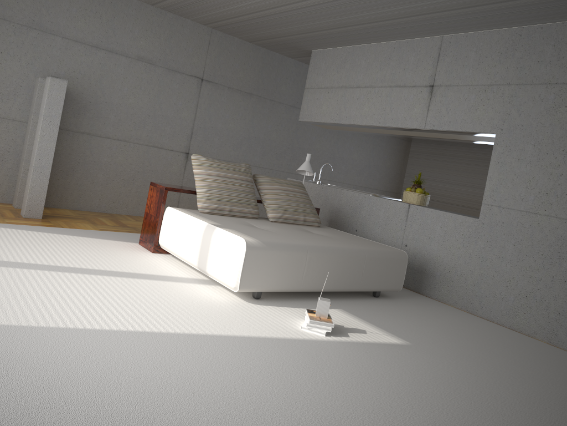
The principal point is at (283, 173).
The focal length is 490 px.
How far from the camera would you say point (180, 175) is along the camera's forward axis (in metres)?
7.88

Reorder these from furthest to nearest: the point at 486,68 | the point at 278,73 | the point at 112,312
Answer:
the point at 278,73, the point at 486,68, the point at 112,312

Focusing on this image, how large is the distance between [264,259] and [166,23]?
478 cm

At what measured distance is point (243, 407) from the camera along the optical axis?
2.31m

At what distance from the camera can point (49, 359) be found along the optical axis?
2413 millimetres

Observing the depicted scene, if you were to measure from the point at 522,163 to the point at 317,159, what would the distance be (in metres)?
4.89

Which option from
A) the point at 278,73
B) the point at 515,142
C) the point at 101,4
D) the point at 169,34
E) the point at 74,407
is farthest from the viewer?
the point at 278,73

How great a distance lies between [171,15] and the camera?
7.46 metres

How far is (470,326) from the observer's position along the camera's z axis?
471cm

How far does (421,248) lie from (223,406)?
13.4ft

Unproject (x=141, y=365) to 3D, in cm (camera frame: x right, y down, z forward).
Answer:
(-74, 99, 254)

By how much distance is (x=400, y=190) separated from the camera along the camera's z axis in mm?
11262

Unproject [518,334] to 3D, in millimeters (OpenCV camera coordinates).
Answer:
(2281, 1560, 4751)

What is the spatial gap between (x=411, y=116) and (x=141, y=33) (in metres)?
4.08

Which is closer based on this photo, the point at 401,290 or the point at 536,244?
the point at 536,244

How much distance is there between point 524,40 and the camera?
5.25m

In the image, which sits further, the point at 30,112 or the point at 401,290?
the point at 30,112

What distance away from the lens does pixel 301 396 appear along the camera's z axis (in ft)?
8.32

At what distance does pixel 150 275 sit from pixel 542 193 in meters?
3.85

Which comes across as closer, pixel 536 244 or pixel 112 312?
pixel 112 312

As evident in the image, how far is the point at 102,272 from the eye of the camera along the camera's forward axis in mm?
4113

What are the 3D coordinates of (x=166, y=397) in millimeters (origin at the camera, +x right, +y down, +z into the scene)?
(-540, 1034, 2267)

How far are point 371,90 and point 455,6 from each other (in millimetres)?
1967
